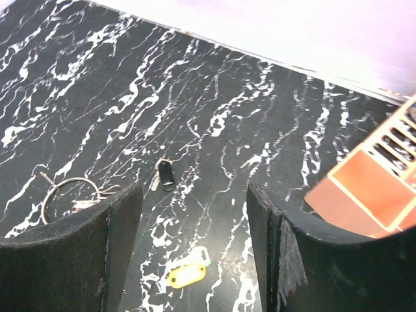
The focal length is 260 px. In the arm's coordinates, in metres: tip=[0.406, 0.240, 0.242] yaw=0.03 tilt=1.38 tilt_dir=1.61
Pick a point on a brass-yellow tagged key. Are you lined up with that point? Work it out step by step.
Brass-yellow tagged key: at (187, 272)
Going straight down, the gripper lands at: (205, 249)
Offset right in the image ≈ -0.023 m
Offset up in the image ≈ -0.028 m
Image right, in the arm's axes = (cos(yaw), sin(yaw)) = (cos(0.03), sin(0.03)) = (1.000, 0.030)
Image up, in the arm's axes = (-sin(yaw), cos(yaw)) = (-0.030, 1.000)
Move = offset right × image right + offset up × image up = -0.023 × (1.000, 0.030) + (-0.028) × (-0.030, 1.000) = (-0.022, -0.029) m
Goal = tip + move = (0.406, 0.240) + (-0.022, -0.029) = (0.384, 0.211) m
Length of the move = √((-0.022)² + (-0.029)²) = 0.036 m
Lined up (within 0.02 m)? 0.036 ≥ 0.02, so no
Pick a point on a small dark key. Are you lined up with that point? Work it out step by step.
Small dark key: at (165, 174)
Going straight down, the gripper lands at: (205, 249)
Offset right in the image ≈ -0.061 m
Offset up in the image ≈ 0.109 m
Image right, in the arm's axes = (cos(yaw), sin(yaw)) = (cos(0.03), sin(0.03)) = (1.000, 0.030)
Image up, in the arm's axes = (-sin(yaw), cos(yaw)) = (-0.030, 1.000)
Move = offset right × image right + offset up × image up = -0.061 × (1.000, 0.030) + 0.109 × (-0.030, 1.000) = (-0.064, 0.107) m
Goal = tip + move = (0.406, 0.240) + (-0.064, 0.107) = (0.342, 0.347) m
Length of the move = √((-0.064)² + 0.107²) = 0.125 m
Lined up (within 0.02 m)? 0.125 ≥ 0.02, so no
